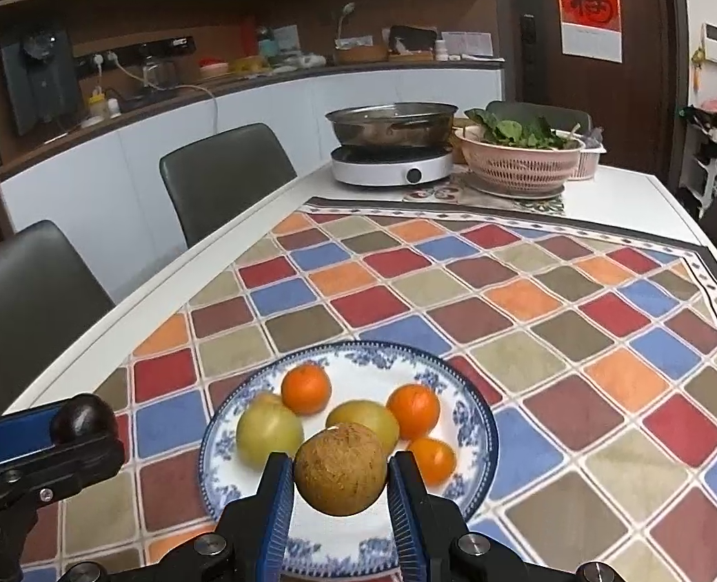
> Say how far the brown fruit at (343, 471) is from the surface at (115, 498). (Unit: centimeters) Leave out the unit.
27
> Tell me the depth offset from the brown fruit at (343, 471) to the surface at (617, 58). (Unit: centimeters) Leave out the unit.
157
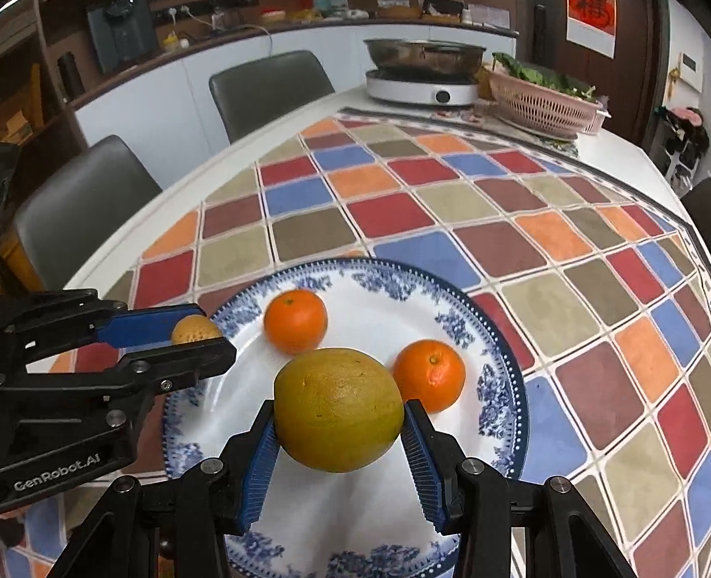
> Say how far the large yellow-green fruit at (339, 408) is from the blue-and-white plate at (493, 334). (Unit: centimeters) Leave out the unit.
13
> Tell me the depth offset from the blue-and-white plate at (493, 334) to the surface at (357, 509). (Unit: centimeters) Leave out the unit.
-5
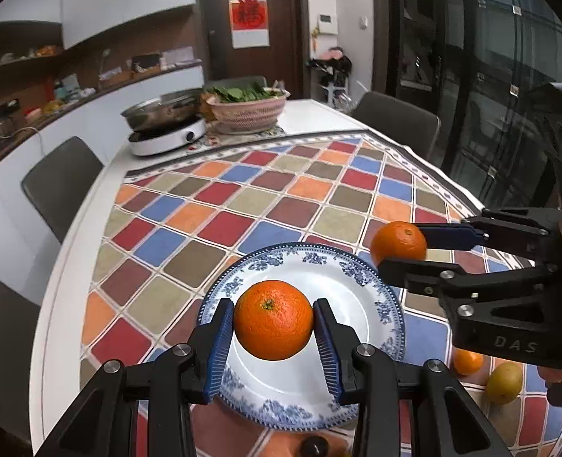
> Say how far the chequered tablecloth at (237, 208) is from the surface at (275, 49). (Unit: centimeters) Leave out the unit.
218
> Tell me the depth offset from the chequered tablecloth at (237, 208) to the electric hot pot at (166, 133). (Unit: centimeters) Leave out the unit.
17
